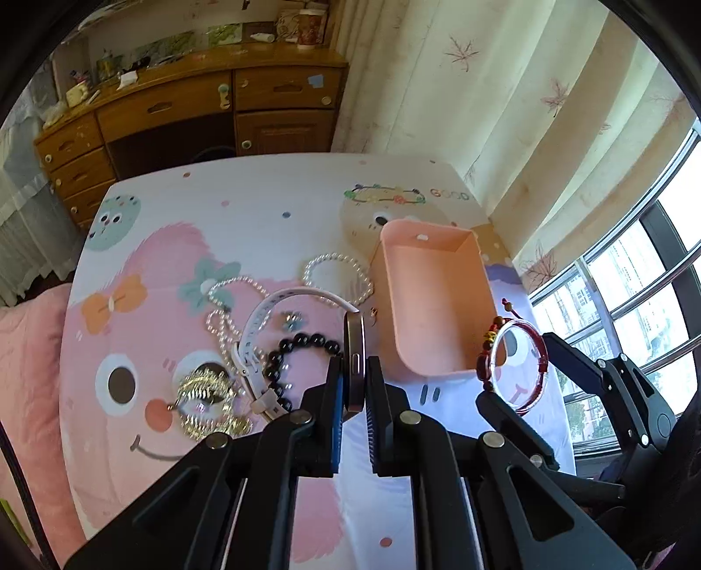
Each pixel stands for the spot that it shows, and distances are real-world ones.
The distance of the spot at <336, 96> from the spot at <377, 198> is about 59 cm.
Out of the spot at <492, 460> and the spot at <409, 137>, closest to the camera is the spot at <492, 460>.
The direct distance between the spot at <162, 329> and the spot at <409, 137> works out to 50 cm.
The estimated depth of the spot at <377, 198> from the camera is 38 cm.
